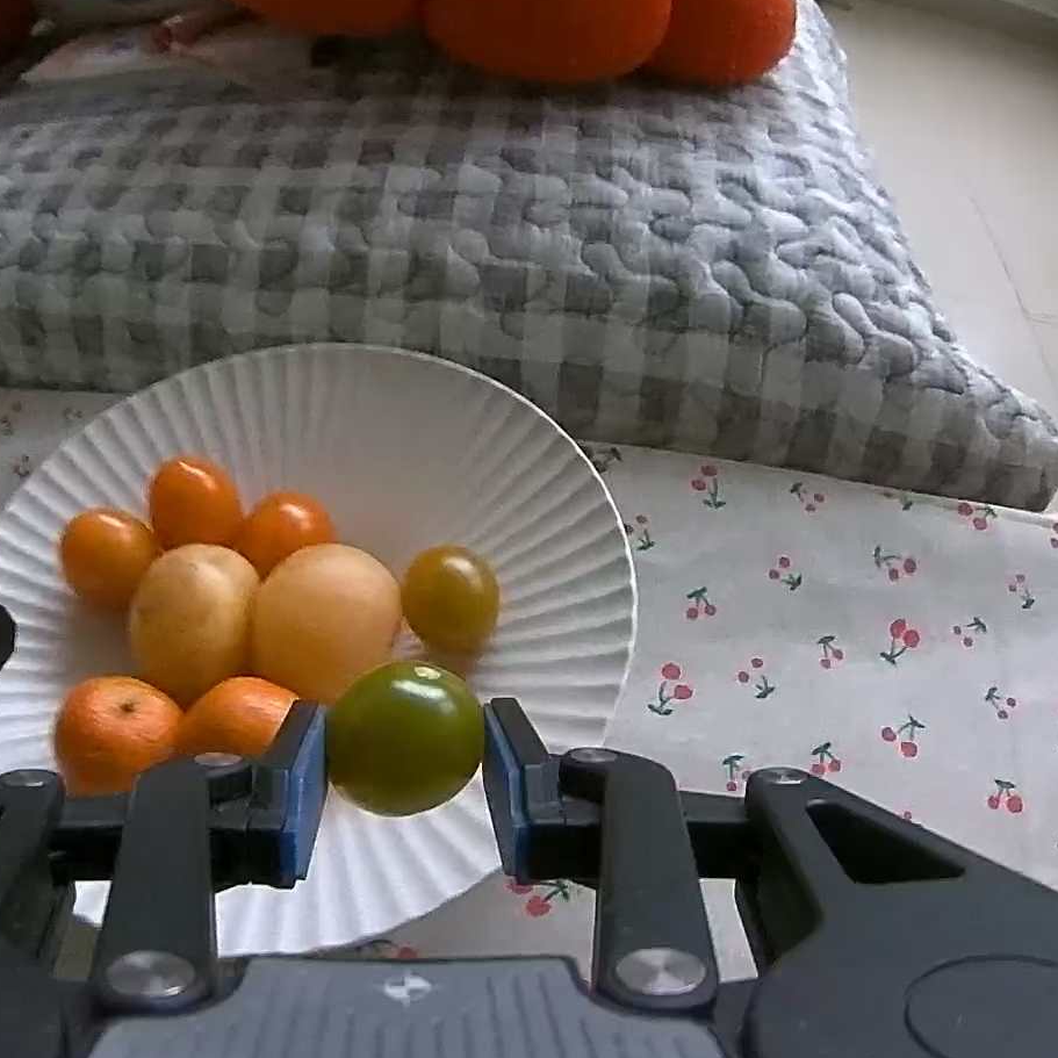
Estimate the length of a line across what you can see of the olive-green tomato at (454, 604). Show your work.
Actual size: about 2.9 cm
Edges: (399, 593), (499, 613)
Size in pixels = sqrt((499 - 399)^2 + (613 - 593)^2) = 102 px
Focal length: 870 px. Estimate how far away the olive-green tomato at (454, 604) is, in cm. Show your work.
Distance from the camera = focal length * actual size / size in pixels = 870 * 2.9 / 102 = 24.7 cm
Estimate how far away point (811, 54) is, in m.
0.46
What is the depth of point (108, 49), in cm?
46.4
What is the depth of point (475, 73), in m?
0.40
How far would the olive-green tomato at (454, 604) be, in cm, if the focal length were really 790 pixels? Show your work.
Distance from the camera = focal length * actual size / size in pixels = 790 * 2.9 / 102 = 22.5 cm
